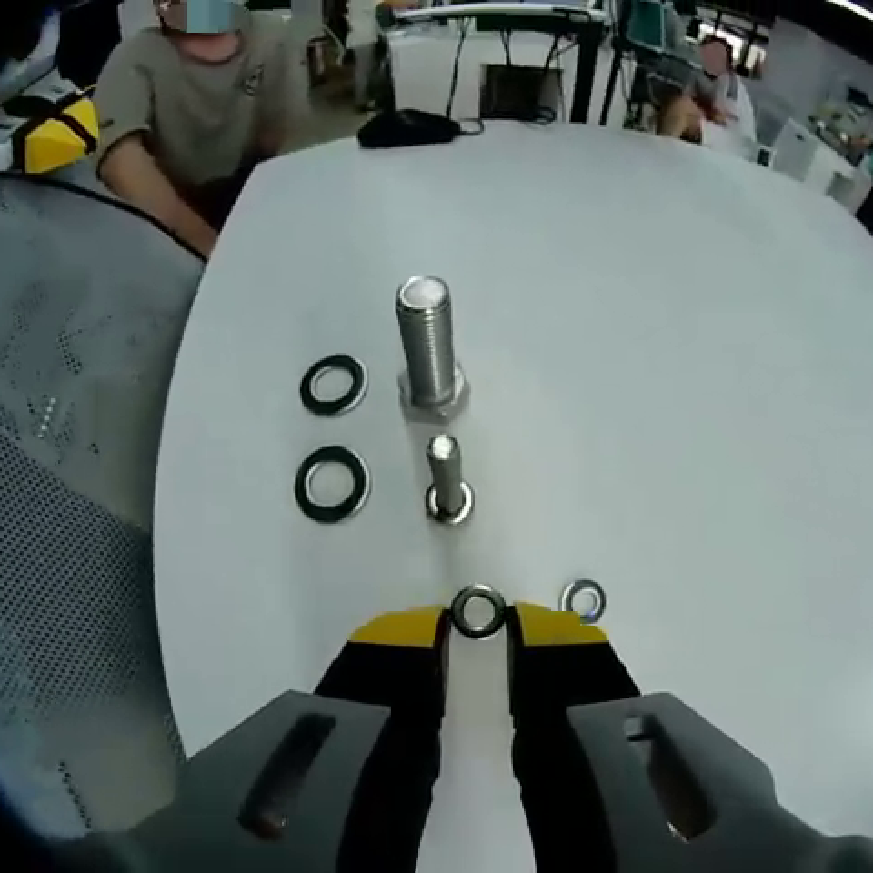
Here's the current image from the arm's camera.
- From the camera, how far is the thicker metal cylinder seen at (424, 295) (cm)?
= 12.1
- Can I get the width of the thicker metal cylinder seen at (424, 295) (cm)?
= 1.8
